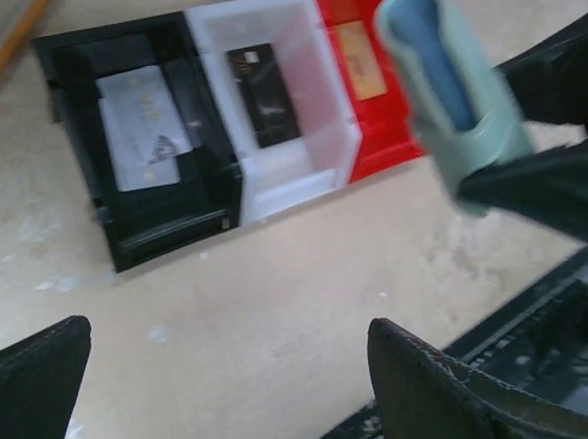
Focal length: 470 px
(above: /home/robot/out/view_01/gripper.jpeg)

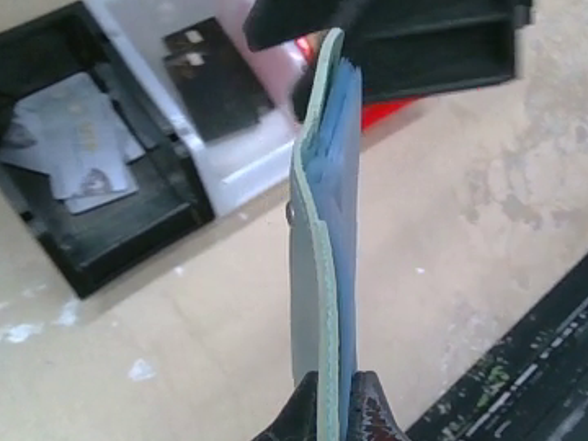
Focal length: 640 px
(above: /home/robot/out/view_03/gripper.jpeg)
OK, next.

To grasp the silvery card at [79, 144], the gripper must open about 4.8 centimeters.
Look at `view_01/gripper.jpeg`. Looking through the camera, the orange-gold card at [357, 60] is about 52.0 centimeters away.
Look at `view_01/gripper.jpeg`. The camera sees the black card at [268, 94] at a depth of 47.6 centimeters.
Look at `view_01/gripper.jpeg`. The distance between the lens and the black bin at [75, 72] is 38.7 centimeters.
